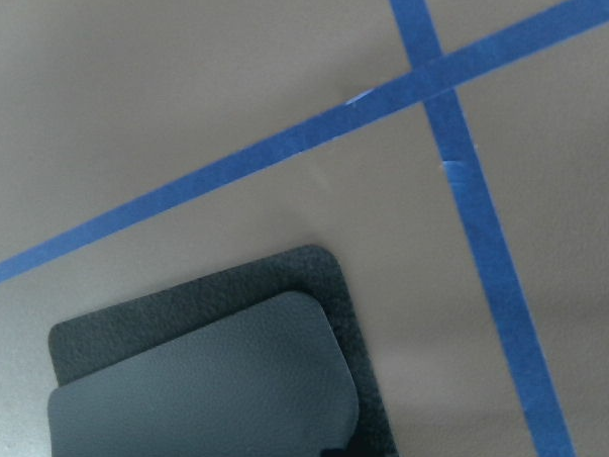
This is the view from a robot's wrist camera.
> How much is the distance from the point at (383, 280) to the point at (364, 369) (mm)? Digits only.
33
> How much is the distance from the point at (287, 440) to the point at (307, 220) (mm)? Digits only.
80
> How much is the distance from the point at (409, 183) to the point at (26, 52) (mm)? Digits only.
205
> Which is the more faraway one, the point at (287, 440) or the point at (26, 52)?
point at (26, 52)
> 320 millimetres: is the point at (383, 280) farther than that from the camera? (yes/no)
no
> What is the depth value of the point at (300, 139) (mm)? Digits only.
168
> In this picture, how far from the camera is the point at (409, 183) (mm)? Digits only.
153
